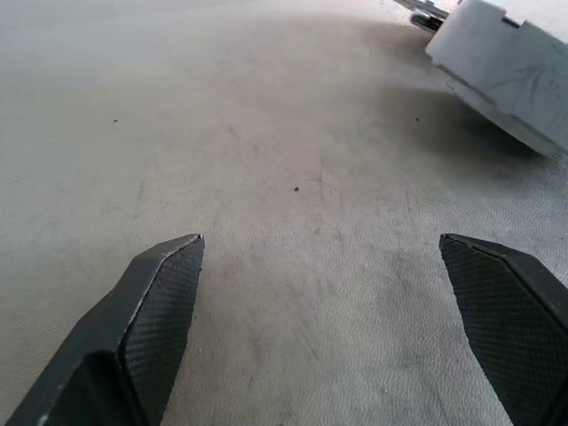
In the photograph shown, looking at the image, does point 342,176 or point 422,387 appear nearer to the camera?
point 422,387

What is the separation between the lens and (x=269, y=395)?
0.066 metres

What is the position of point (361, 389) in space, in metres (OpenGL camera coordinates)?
(0.015, -0.034, -0.069)

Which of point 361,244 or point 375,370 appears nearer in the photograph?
point 375,370

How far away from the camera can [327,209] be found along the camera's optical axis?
103 millimetres

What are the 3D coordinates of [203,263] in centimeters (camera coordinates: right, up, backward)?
(-1.9, -1.1, -8.2)

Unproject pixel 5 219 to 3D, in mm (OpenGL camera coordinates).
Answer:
(-72, -1, -89)

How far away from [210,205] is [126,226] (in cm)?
2.3

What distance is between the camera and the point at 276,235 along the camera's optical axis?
9.5cm

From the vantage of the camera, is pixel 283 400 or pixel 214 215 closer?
pixel 283 400

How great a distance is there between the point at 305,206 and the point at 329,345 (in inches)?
1.66

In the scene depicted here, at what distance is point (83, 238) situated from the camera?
83 mm

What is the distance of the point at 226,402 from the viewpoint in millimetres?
63

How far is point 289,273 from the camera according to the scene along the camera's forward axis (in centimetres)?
8.7

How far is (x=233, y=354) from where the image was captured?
69 mm

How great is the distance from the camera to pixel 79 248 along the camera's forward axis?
0.081 m

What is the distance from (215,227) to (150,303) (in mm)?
32

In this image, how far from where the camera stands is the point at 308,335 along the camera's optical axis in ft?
0.250

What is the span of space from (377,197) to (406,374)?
54 millimetres

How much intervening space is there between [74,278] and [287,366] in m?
0.048

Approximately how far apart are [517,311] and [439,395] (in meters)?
0.022
